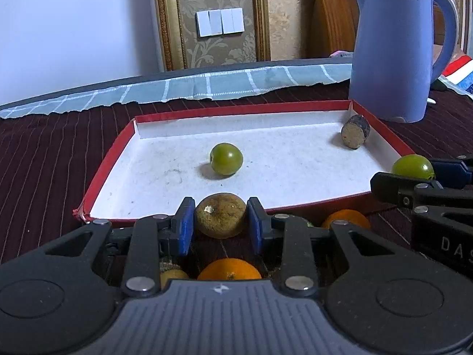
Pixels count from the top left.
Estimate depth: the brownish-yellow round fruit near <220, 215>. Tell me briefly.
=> 5.4 inches from the camera.
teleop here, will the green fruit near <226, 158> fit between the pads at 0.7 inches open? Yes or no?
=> no
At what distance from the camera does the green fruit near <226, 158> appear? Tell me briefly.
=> Around 10.8 inches.
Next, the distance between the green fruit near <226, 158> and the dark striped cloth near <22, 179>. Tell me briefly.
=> About 11.2 inches.
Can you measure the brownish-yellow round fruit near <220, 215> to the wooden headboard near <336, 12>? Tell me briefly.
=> That's roughly 44.6 inches.
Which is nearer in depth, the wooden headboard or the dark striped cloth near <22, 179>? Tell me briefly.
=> The dark striped cloth is in front.
